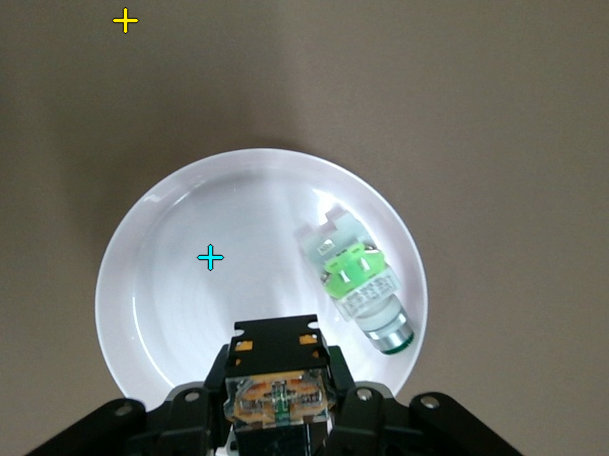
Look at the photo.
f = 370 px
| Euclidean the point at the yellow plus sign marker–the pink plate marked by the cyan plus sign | 0.133 m. |
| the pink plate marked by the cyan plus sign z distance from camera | 0.212 m. |
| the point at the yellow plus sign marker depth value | 0.190 m. |
